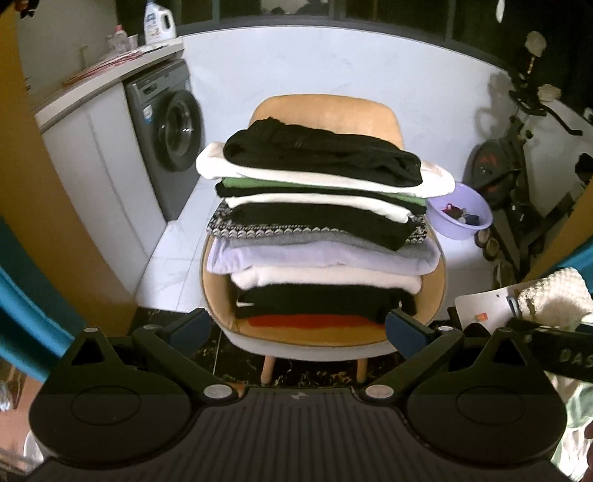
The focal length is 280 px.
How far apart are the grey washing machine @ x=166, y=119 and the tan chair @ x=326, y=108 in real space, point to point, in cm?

About 90.8cm

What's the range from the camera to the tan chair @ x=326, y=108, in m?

About 0.663m

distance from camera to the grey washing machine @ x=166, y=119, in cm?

About 115.7cm

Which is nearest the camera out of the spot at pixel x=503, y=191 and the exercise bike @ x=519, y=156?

The exercise bike @ x=519, y=156

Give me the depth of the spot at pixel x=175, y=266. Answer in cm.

About 125.2cm

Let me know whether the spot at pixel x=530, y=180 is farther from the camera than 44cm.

Yes

